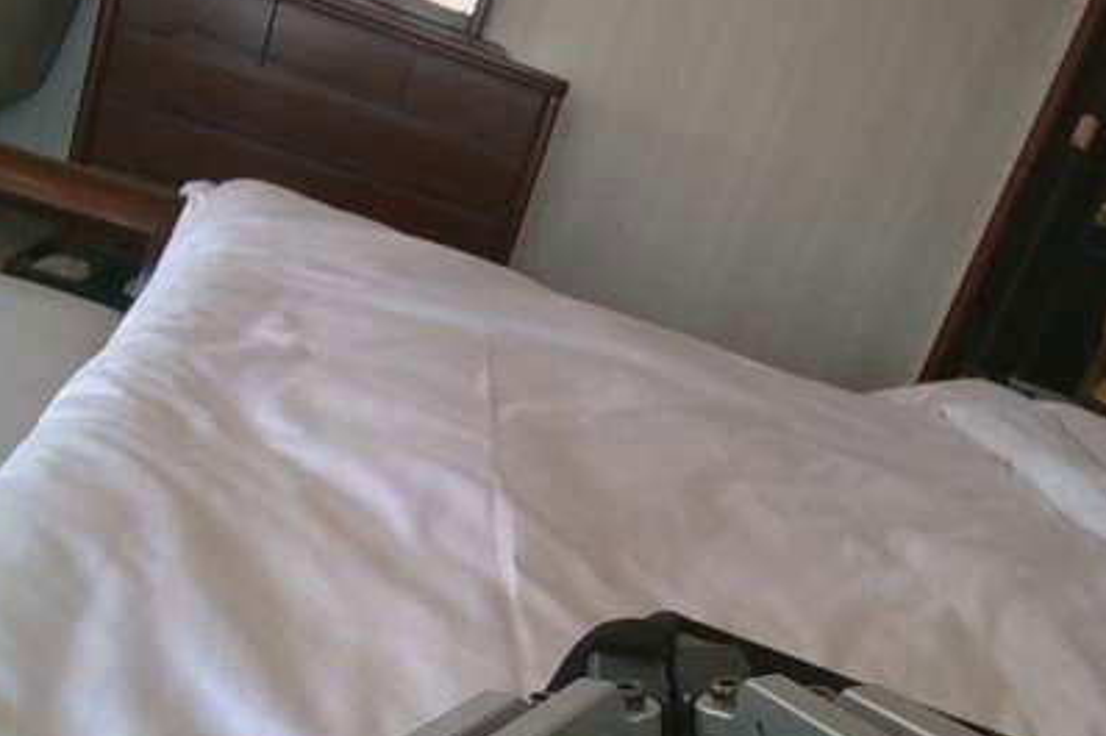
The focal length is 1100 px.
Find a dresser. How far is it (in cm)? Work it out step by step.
Position in the image: (234, 68)
Edge pixels: (96, 42), (543, 157)
Size in the image = √((543 − 96)² + (157 − 42)²) = 462 px
Physical size ≈ 113.3 cm
Distance = focal length × physical size / size in the image = 1100 × 113.3 / 462 = 269.8 cm
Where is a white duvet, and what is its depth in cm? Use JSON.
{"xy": [357, 470], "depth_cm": 74.0}
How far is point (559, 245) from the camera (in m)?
3.514
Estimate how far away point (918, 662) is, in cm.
75.2
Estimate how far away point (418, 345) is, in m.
1.021
